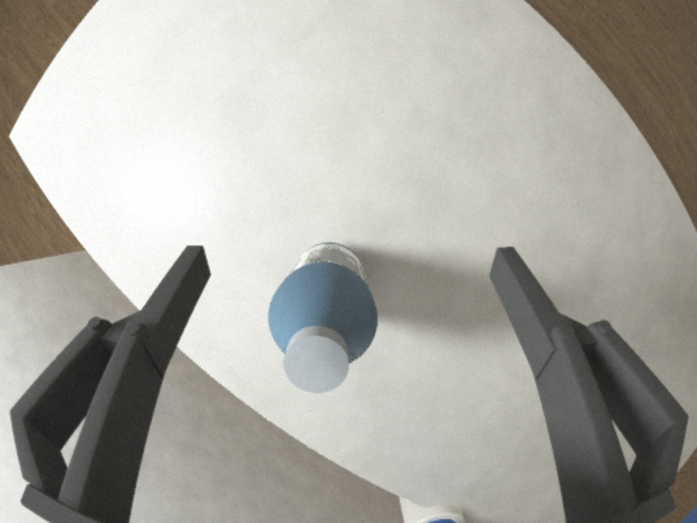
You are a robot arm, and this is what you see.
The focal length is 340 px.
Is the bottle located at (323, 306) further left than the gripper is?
Yes

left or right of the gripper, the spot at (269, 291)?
Relative to the gripper, the spot at (269, 291) is on the left.

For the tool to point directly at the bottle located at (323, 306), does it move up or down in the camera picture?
In the camera picture, the jaws need to travel toward the bottle located at (323, 306) by going down.

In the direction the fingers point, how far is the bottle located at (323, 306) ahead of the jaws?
Measured along the approach axis, the fingertips are short of the bottle located at (323, 306) by 3.1cm.

